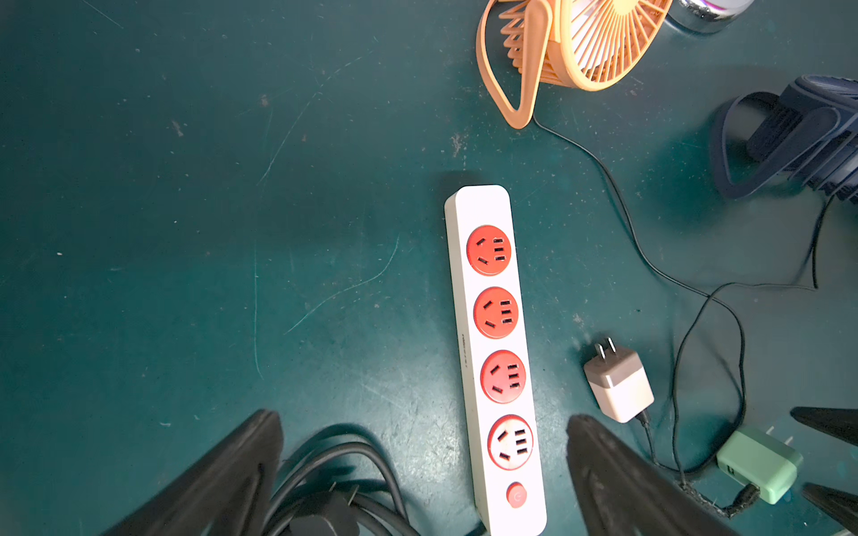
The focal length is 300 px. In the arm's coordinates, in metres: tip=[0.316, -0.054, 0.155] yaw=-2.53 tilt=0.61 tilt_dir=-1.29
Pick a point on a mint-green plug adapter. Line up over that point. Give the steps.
Mint-green plug adapter: at (761, 462)
Spot straight below the gripper: (384, 349)
Gap right in the picture ≈ 0.338 m
Gap up in the picture ≈ -0.104 m
Picture right, in the arm's axes = (cos(yaw), sin(yaw)) = (cos(-2.53), sin(-2.53)) = (-0.819, -0.574)
Picture up, in the arm's axes = (-sin(yaw), cos(yaw)) = (0.574, -0.819)
Move = gap right × picture right + gap up × picture up = 0.338 × (-0.819, -0.574) + (-0.104) × (0.574, -0.819) = (-0.337, -0.109) m
Goal = tip + move = (0.316, -0.054) + (-0.337, -0.109) = (-0.021, -0.163) m
Length of the move = √((-0.337)² + (-0.109)²) = 0.354 m
Lined up to begin with (within 0.02 m)? 0.354 ≥ 0.02, so no
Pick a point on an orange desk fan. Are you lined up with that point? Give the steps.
Orange desk fan: at (582, 52)
Spot straight below the gripper: (384, 349)
Gap right in the picture ≈ 0.131 m
Gap up in the picture ≈ 0.197 m
Picture right, in the arm's axes = (cos(yaw), sin(yaw)) = (cos(-2.53), sin(-2.53)) = (-0.819, -0.574)
Picture up, in the arm's axes = (-sin(yaw), cos(yaw)) = (0.574, -0.819)
Move = gap right × picture right + gap up × picture up = 0.131 × (-0.819, -0.574) + 0.197 × (0.574, -0.819) = (0.006, -0.237) m
Goal = tip + move = (0.316, -0.054) + (0.006, -0.237) = (0.322, -0.291) m
Length of the move = √(0.006² + (-0.237)²) = 0.237 m
Lined up (within 0.02 m)? 0.237 ≥ 0.02, so no
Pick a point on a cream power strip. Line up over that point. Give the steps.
Cream power strip: at (481, 240)
Spot straight below the gripper: (384, 349)
Gap right in the picture ≈ 0.068 m
Gap up in the picture ≈ 0.077 m
Picture right, in the arm's axes = (cos(yaw), sin(yaw)) = (cos(-2.53), sin(-2.53)) = (-0.819, -0.574)
Picture up, in the arm's axes = (-sin(yaw), cos(yaw)) = (0.574, -0.819)
Move = gap right × picture right + gap up × picture up = 0.068 × (-0.819, -0.574) + 0.077 × (0.574, -0.819) = (-0.011, -0.102) m
Goal = tip + move = (0.316, -0.054) + (-0.011, -0.102) = (0.305, -0.156) m
Length of the move = √((-0.011)² + (-0.102)²) = 0.103 m
Lined up to begin with (within 0.02 m)? 0.103 ≥ 0.02, so no
